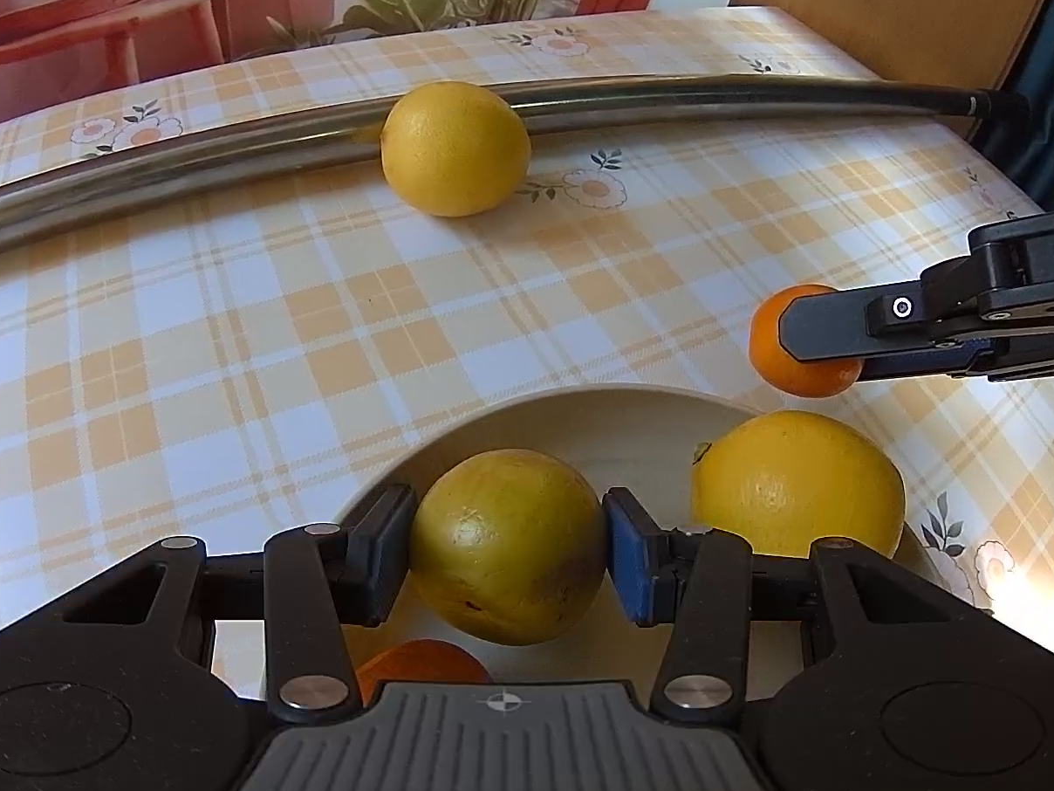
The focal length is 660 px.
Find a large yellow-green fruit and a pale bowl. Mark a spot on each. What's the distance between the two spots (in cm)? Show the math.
Large yellow-green fruit: pixel (509, 542), depth ≈ 12.0 cm
Pale bowl: pixel (588, 410), depth ≈ 18.9 cm
Offset in the image plane ≈ 3.0 cm
Depth offset = 18.9 - 12.0 = 6.9 cm
Total distance = √(offset in the image plane² + depth offset²) = √(3.0² + 6.9²) = 7.5 cm
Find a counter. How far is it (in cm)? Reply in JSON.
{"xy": [256, 321], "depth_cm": 22.3}
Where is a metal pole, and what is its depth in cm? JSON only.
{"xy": [329, 139], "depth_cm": 26.1}
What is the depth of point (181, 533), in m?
0.17
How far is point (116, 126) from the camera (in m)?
0.29
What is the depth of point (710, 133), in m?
0.35
